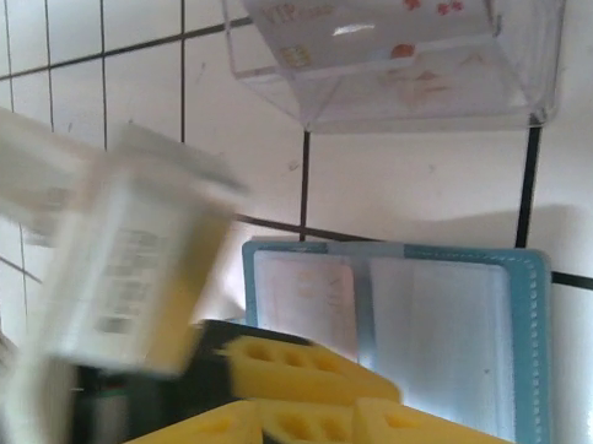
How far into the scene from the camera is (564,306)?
15.5 cm

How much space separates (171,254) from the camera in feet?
0.308

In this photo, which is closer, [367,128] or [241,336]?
[241,336]

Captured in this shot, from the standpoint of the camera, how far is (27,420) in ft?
0.357

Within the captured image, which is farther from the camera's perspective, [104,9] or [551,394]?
[104,9]

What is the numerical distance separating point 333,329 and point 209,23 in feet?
0.577

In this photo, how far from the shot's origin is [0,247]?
22.18 inches

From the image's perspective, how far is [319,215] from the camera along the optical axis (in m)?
0.224

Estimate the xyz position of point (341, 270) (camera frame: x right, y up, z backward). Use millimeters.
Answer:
(20, -22, -216)

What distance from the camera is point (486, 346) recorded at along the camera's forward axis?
17.2 cm

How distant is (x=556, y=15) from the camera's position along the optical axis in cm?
15.1

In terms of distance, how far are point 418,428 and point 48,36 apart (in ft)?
1.475

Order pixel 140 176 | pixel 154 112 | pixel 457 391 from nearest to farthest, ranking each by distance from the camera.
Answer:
pixel 140 176 < pixel 457 391 < pixel 154 112

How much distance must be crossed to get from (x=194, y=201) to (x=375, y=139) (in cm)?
12.3

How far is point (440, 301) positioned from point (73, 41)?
1.143 feet

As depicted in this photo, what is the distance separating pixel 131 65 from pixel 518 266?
273 millimetres

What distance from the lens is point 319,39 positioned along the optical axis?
177 millimetres

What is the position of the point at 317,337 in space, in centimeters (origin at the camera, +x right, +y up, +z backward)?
(1.0, -5.4, -22.3)

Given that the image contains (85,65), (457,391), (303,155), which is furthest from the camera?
(85,65)

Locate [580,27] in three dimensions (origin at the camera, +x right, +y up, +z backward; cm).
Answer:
(8.5, 5.8, -14.8)

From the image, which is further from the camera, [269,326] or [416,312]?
[269,326]

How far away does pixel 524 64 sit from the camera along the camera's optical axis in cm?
15.8

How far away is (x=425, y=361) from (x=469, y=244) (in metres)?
0.050
